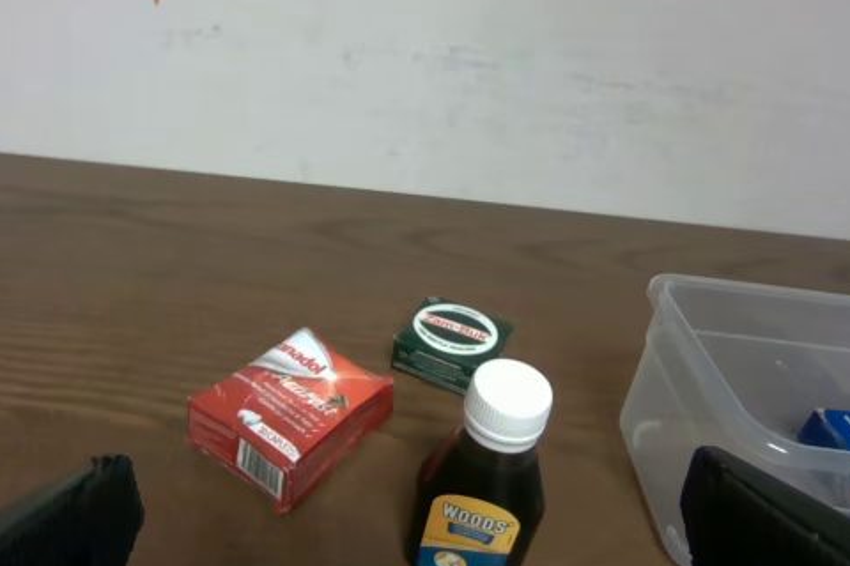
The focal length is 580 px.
Input: Which of the dark bottle at column 477, row 508 or the white cap at column 509, row 397 sits with a smaller gap to the image's lower border?
Output: The dark bottle.
Input: Would a gripper starting at the right edge of the image have less or more risk of hitting the red box at column 280, row 420 than one at the left edge?
Output: Less.
